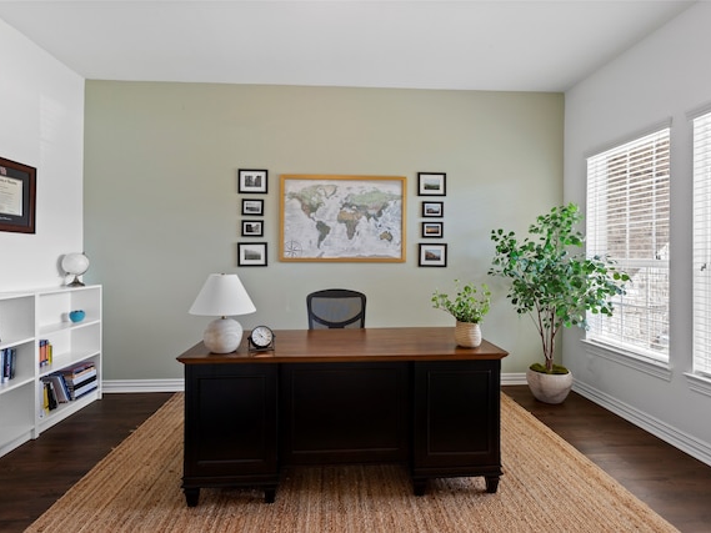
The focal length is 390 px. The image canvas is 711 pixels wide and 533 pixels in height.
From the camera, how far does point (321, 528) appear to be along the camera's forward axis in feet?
5.97

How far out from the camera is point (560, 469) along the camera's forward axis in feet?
7.58

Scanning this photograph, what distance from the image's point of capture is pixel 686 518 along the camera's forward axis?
1890 mm

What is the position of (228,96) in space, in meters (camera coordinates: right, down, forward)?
(-1.19, -1.59, 3.68)

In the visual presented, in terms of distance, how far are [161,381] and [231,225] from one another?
1.60 meters

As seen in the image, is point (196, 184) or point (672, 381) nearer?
point (672, 381)

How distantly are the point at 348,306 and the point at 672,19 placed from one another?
9.74 ft

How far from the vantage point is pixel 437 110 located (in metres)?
3.81

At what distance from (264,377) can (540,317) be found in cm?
279

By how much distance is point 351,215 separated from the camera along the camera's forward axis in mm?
3726

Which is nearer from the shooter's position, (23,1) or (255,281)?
(23,1)

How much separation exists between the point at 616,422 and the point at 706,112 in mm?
2221

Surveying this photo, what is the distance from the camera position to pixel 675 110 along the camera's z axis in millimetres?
2651

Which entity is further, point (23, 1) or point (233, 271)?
point (233, 271)

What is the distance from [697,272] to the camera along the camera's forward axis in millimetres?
2507

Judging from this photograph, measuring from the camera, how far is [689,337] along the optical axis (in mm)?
2562

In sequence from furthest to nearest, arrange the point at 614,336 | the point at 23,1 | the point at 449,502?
1. the point at 614,336
2. the point at 23,1
3. the point at 449,502

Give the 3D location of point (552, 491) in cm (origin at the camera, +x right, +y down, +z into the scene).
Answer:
(106, 120, 210)

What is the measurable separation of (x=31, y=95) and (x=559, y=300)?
4431mm

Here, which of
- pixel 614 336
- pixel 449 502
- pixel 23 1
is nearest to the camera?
pixel 449 502

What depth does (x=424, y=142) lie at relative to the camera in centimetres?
380

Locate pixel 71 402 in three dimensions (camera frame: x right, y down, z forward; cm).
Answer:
(-224, 107, 311)

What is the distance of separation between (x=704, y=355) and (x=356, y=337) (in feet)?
7.22
